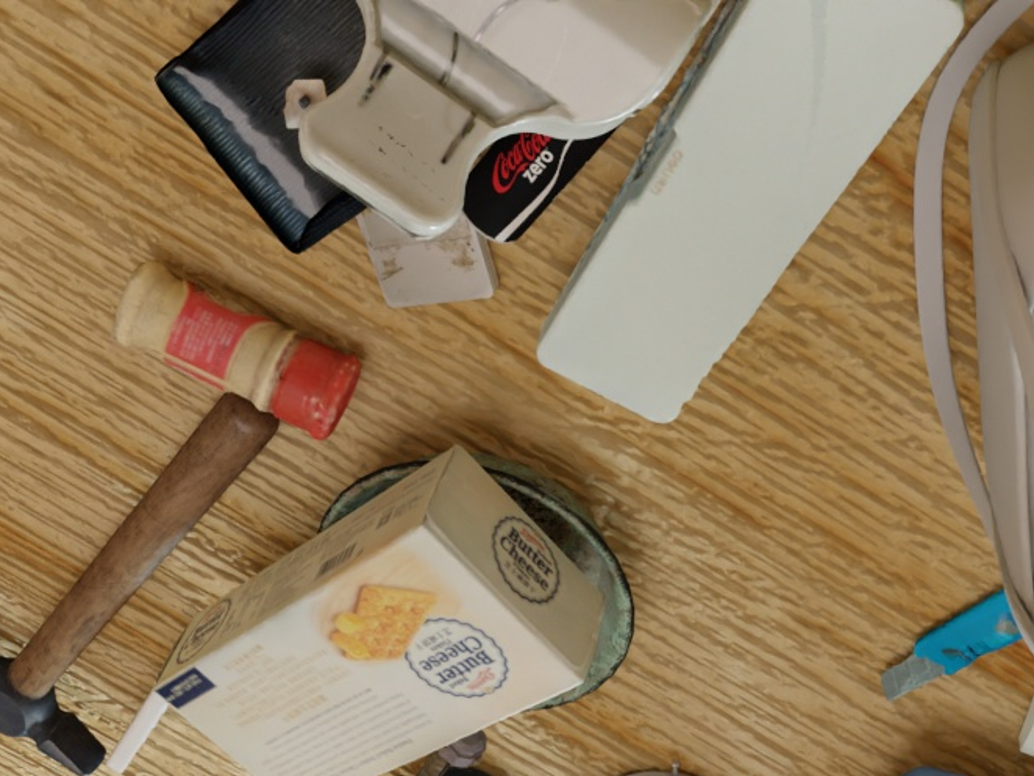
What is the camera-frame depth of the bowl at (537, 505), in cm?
69.3
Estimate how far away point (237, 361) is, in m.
0.622
